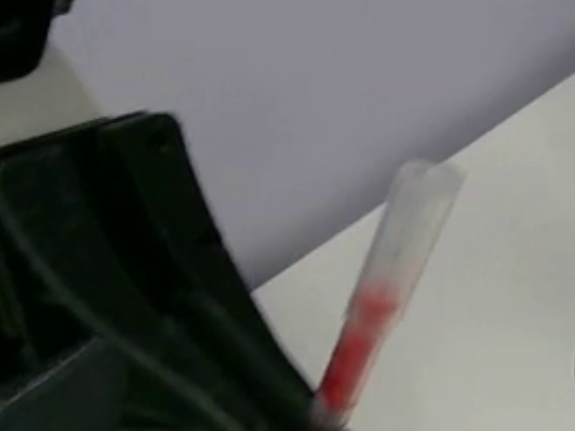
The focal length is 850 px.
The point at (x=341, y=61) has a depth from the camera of 66 cm.
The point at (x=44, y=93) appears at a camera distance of 24 cm.
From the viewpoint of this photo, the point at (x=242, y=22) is 62 cm away.
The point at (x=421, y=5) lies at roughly 64 cm from the camera.
